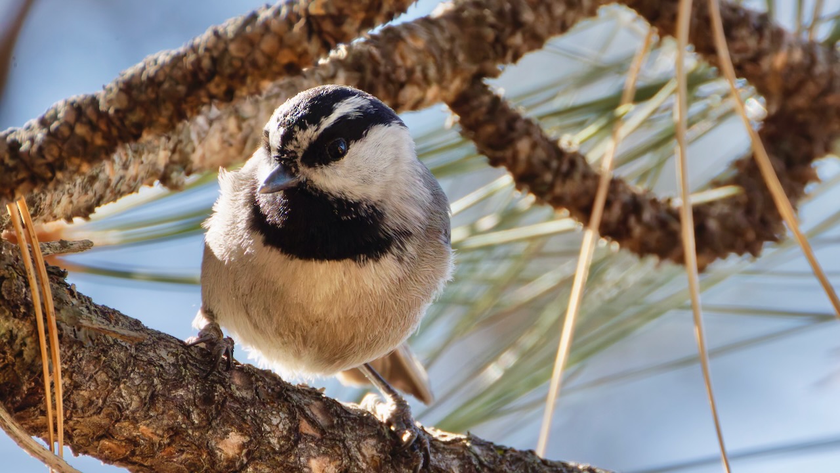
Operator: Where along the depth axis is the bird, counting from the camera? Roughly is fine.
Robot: 297 millimeters
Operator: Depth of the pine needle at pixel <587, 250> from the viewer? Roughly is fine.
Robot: 288 millimeters
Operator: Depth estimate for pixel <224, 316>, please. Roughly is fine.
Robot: 310 millimeters
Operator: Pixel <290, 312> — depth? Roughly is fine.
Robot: 298 millimeters
